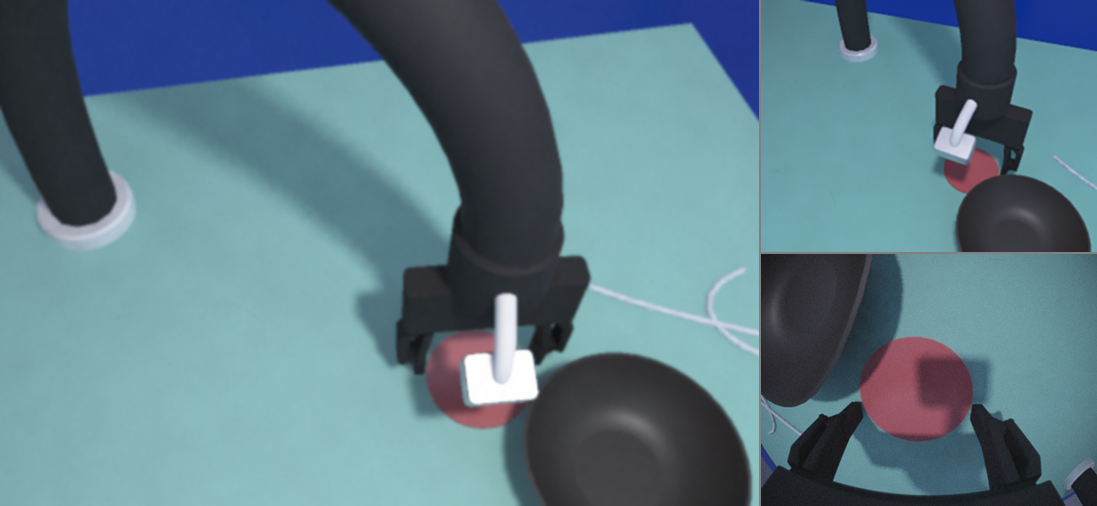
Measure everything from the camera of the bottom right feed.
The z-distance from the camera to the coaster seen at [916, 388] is 11.5cm.
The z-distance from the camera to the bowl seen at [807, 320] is 9.6cm.
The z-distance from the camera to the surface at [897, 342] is 10.4cm.
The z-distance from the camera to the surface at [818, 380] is 7.7cm.
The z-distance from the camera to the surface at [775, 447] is 16.9cm.
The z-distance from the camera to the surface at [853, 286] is 8.1cm.
